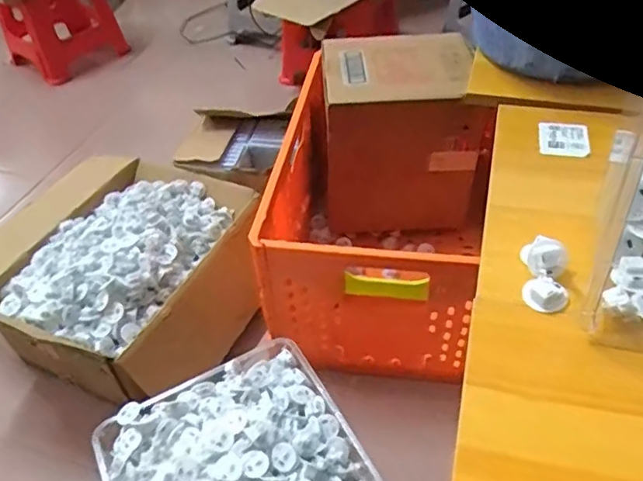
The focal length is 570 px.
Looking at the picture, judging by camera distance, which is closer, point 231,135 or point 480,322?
point 480,322

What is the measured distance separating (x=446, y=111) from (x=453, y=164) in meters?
0.12

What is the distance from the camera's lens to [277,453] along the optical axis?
28.29 inches

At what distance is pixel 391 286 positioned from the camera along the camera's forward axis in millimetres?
841

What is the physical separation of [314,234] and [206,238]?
11.76 inches

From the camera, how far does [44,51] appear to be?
5.821ft

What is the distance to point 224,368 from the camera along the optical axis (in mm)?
834

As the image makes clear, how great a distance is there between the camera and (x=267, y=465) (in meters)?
0.71

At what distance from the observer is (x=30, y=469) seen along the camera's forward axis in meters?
1.07

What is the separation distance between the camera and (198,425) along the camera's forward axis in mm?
777

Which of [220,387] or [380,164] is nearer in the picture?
[220,387]

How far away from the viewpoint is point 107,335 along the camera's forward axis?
890mm

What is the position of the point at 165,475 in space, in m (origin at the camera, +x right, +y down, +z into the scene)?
(-0.192, 0.290, 0.706)

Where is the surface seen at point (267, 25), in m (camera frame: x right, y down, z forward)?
(-0.169, -0.674, 1.799)

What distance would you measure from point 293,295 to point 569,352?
0.51m

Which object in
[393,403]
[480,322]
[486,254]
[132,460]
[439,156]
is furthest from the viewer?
[439,156]

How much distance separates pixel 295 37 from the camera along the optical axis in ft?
5.47

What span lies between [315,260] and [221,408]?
0.24 metres

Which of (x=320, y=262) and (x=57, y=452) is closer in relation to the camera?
(x=320, y=262)

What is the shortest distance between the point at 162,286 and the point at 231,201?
0.25m

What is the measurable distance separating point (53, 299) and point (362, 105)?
1.956 ft

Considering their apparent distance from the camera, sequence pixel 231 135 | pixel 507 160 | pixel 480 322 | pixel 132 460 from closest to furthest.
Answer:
1. pixel 480 322
2. pixel 507 160
3. pixel 132 460
4. pixel 231 135

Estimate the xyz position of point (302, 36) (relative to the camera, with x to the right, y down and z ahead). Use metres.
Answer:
(-0.056, -0.603, 1.689)
